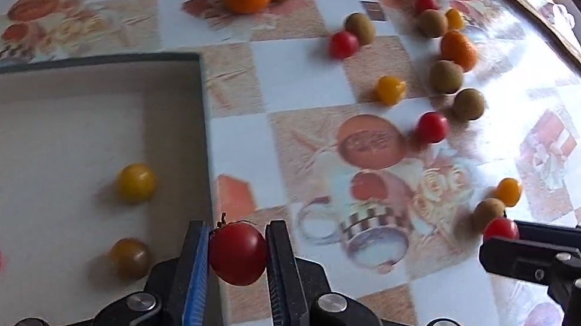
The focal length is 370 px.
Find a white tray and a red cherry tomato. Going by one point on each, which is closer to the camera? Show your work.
White tray: pixel (12, 158), depth ≈ 21.1 cm
Red cherry tomato: pixel (236, 247), depth ≈ 11.2 cm
Comparison: 11.2 < 21.1
Closer to the camera: red cherry tomato
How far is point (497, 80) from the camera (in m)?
0.28
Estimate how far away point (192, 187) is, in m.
0.21
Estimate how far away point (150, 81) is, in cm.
23.6
